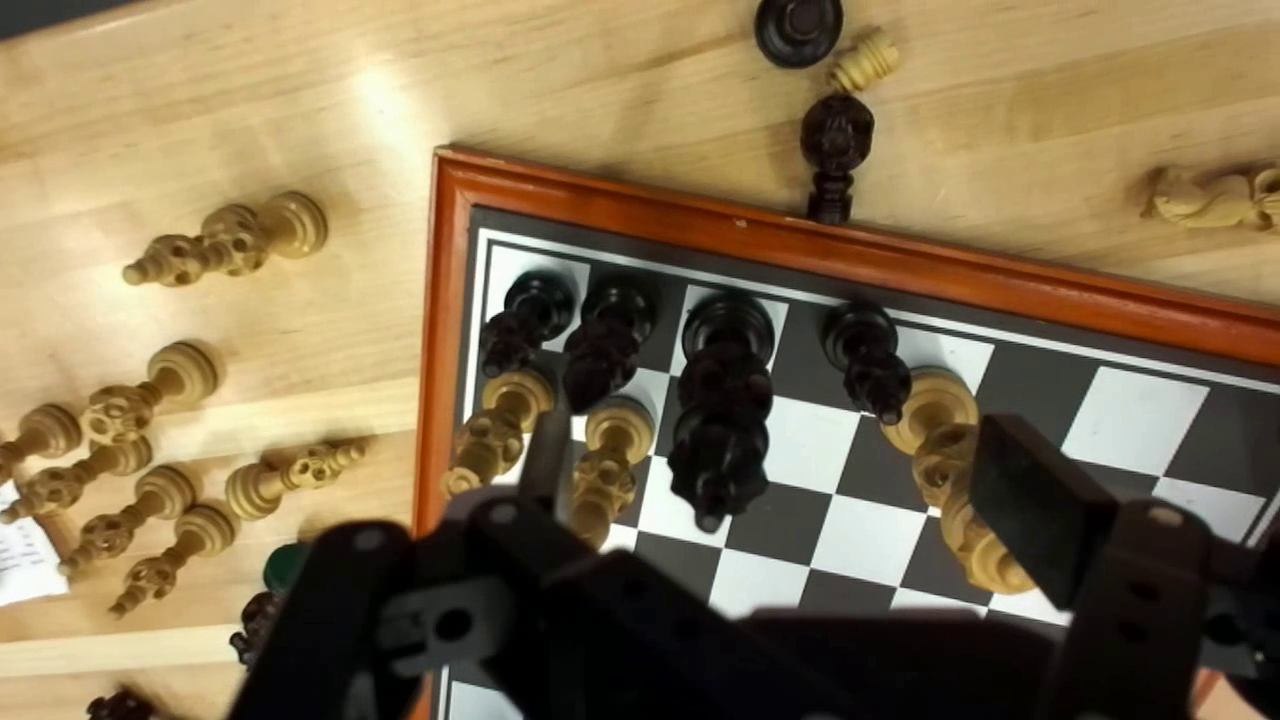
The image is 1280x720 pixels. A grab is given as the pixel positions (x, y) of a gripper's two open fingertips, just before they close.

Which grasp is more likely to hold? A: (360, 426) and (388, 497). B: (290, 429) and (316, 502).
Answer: B

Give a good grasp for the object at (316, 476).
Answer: [[289, 429], [322, 498]]

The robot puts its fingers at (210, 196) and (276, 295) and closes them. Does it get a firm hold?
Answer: Yes

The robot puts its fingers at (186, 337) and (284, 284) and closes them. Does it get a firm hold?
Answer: No

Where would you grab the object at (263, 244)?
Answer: [[240, 313], [249, 169]]

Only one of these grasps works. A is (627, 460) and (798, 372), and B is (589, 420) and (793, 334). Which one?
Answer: A

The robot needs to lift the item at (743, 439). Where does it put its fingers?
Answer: [[637, 418], [804, 437]]

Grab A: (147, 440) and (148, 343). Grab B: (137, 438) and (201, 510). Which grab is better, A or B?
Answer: A

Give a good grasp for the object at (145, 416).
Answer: [[140, 449], [174, 339]]

